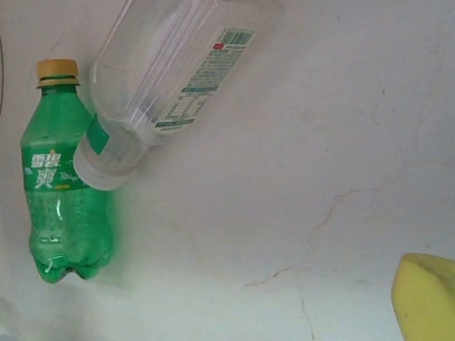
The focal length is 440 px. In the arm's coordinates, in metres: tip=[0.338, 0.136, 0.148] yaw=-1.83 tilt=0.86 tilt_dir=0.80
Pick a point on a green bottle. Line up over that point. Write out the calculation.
Green bottle: at (70, 236)
Spot straight below the gripper: (406, 180)
Gap right in the picture: about -0.209 m
Gap up in the picture: about -0.070 m
Picture right, in the arm's axes = (cos(yaw), sin(yaw)) = (cos(-1.83), sin(-1.83)) = (-0.256, -0.967)
Picture up, in the arm's axes = (-sin(yaw), cos(yaw)) = (0.967, -0.256)
Move = gap right * picture right + gap up * picture up = -0.209 * (-0.256, -0.967) + (-0.070) * (0.967, -0.256) = (-0.014, 0.220) m
Target = tip + move = (0.338, 0.136) + (-0.014, 0.220) = (0.324, 0.356) m
Distance to move = sqrt((-0.014)^2 + 0.220^2) = 0.220 m
Lined up before the move (within 0.02 m)? 0.220 >= 0.02, so no
